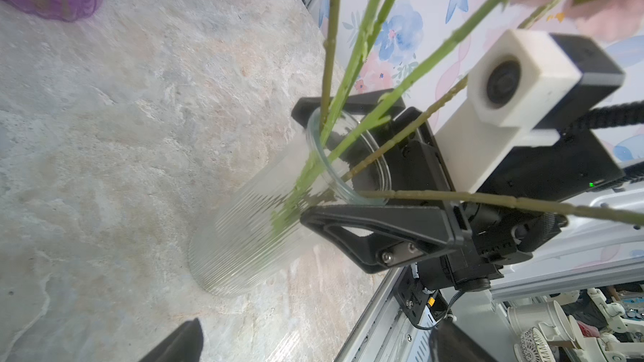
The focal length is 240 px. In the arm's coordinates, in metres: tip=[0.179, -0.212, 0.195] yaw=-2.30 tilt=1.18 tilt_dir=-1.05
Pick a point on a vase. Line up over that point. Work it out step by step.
Vase: pixel (252, 237)
Spot straight below the gripper: (187, 357)
Error right in the picture ≈ 0.003 m
Error up in the picture ≈ 0.071 m
Picture right, in the arm's axes = (cos(yaw), sin(yaw)) = (cos(-2.30), sin(-2.30)) = (-0.666, -0.746)
Picture up, in the arm's axes = (-sin(yaw), cos(yaw)) = (0.746, -0.666)
Move = error right · picture right + error up · picture up = 0.003 · (-0.666, -0.746) + 0.071 · (0.746, -0.666) = (0.051, -0.050) m
New position = tip + move = (0.179, -0.212) + (0.051, -0.050) = (0.230, -0.262) m
Distance to move = √(0.051² + (-0.050)²) = 0.071 m
Already lined up (within 0.02 m)? 0.071 ≥ 0.02, so no
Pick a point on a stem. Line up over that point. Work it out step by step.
Stem: pixel (570, 210)
Spot straight below the gripper: (187, 357)
Error right in the picture ≈ 0.090 m
Error up in the picture ≈ 0.046 m
Picture right, in the arm's axes = (cos(yaw), sin(yaw)) = (cos(-2.30), sin(-2.30)) = (-0.666, -0.746)
Picture up, in the arm's axes = (-sin(yaw), cos(yaw)) = (0.746, -0.666)
Move = error right · picture right + error up · picture up = 0.090 · (-0.666, -0.746) + 0.046 · (0.746, -0.666) = (-0.026, -0.098) m
New position = tip + move = (0.179, -0.212) + (-0.026, -0.098) = (0.153, -0.310) m
Distance to move = √((-0.026)² + (-0.098)²) = 0.101 m
Already lined up (within 0.02 m)? 0.101 ≥ 0.02, so no
